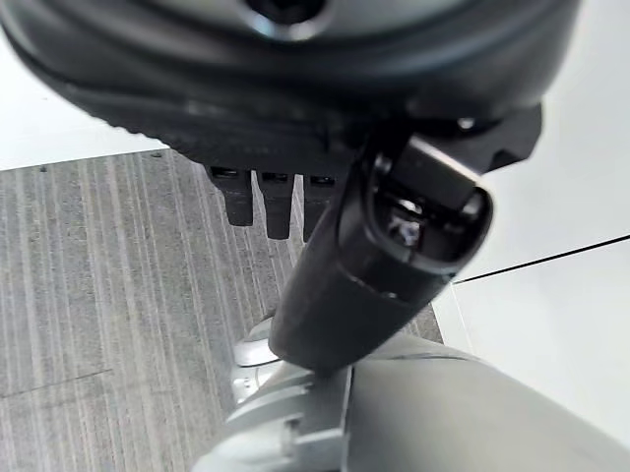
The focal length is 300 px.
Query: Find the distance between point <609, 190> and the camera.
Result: About 29.8 cm
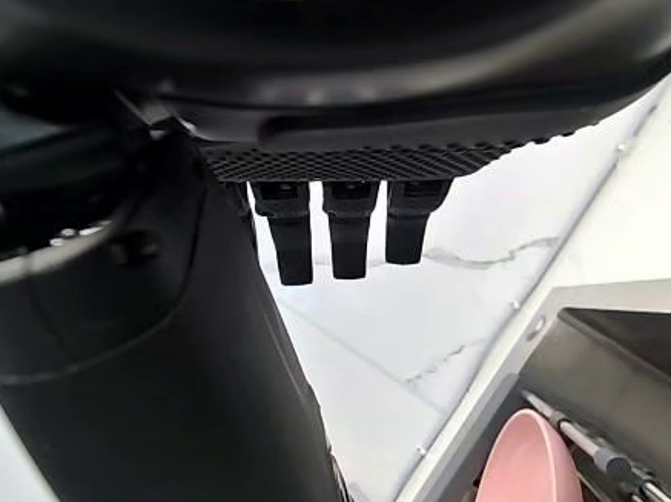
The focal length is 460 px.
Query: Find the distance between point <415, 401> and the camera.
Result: About 58.6 cm
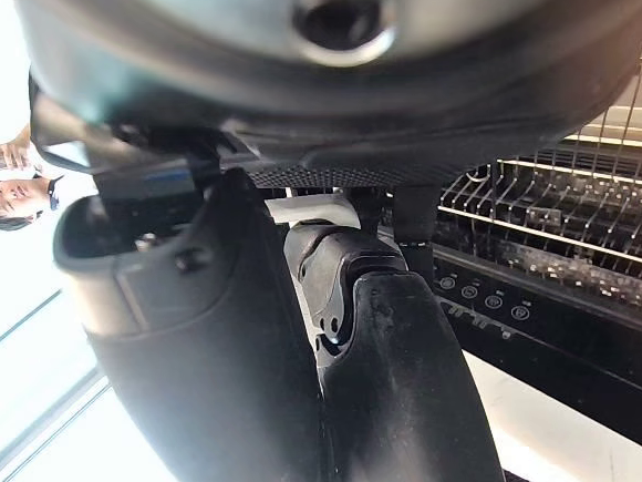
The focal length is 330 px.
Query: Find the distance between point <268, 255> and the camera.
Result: About 6.1 cm
